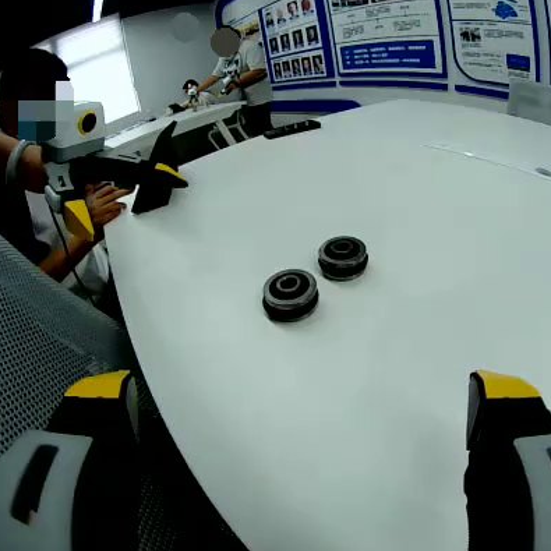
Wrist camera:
<question>How wide does the small black-rimmed metal wheel at x=289, y=292 measure? Tell me briefly.</question>
<answer>Roughly 40 mm.</answer>
